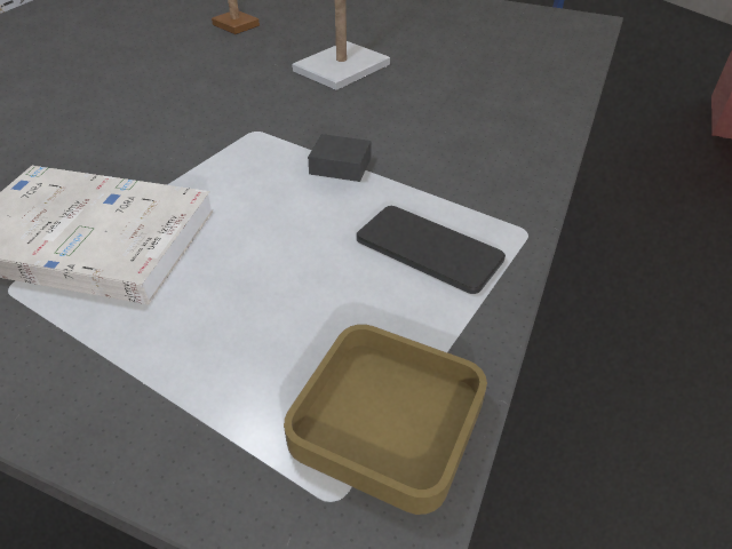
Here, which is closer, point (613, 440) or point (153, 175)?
point (153, 175)

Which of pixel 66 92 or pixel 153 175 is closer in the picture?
pixel 153 175

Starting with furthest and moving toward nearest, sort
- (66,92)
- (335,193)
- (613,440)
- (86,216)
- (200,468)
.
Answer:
1. (613,440)
2. (66,92)
3. (335,193)
4. (86,216)
5. (200,468)

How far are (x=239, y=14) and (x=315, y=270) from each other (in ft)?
2.245

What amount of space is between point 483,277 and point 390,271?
91 mm

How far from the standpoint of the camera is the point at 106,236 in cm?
58.0

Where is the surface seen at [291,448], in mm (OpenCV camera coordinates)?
(-55, 128, 429)

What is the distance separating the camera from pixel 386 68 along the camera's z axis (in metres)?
0.929

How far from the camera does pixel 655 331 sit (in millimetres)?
1619

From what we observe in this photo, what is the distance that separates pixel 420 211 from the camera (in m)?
0.657

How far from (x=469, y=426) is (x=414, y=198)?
317 millimetres

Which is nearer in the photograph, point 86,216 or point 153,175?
point 86,216

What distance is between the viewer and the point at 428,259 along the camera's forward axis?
0.586 meters

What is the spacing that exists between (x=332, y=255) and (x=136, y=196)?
0.223 meters

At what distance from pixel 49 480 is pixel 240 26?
836 millimetres

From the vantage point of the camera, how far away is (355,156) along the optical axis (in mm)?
691

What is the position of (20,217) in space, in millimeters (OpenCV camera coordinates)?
(-355, -58, 601)

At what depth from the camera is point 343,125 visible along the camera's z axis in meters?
0.797

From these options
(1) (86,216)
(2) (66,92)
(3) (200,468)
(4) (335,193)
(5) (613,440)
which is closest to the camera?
(3) (200,468)

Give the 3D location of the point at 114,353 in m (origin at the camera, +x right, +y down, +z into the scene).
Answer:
(-0.217, 0.069, 0.506)

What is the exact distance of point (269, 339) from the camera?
0.519 meters

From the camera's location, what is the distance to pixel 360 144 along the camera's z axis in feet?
2.328

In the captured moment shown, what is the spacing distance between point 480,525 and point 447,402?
883 mm
